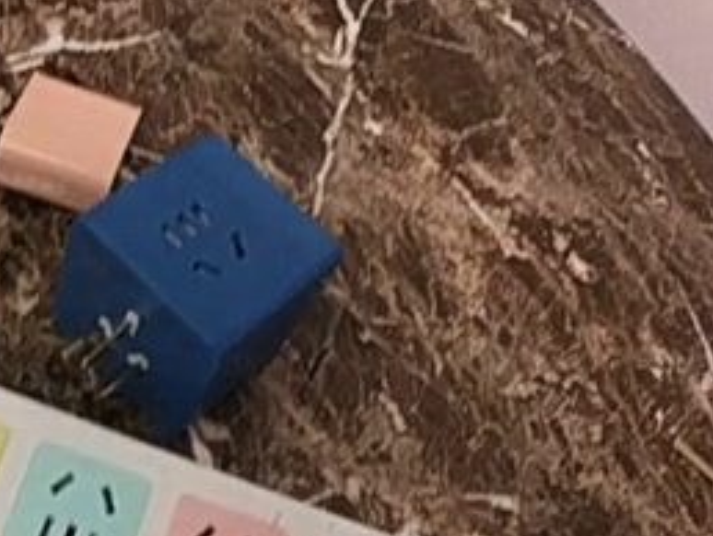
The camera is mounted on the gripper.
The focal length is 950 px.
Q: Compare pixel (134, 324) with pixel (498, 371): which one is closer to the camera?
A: Pixel (134, 324)
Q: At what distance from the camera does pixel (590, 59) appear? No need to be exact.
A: 52 cm
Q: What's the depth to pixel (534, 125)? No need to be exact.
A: 46 cm
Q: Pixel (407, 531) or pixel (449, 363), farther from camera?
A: Pixel (449, 363)
